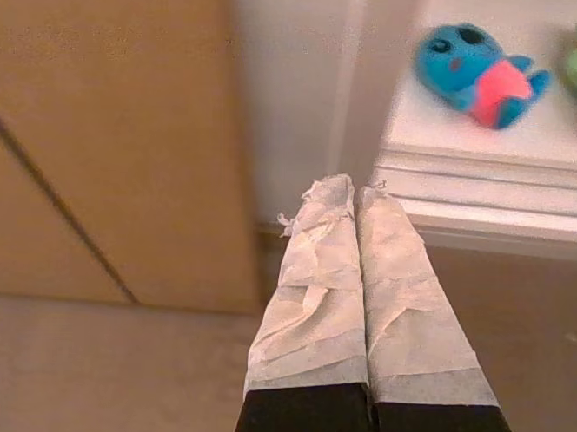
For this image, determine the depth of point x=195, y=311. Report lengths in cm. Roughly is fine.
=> 76 cm
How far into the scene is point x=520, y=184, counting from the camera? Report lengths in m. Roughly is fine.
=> 0.77 m
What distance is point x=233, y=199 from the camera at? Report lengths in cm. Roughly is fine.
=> 43 cm
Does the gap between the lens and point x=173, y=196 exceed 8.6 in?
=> Yes
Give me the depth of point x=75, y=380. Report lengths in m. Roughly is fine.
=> 0.72 m
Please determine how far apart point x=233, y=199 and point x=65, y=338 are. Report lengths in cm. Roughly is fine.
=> 43 cm
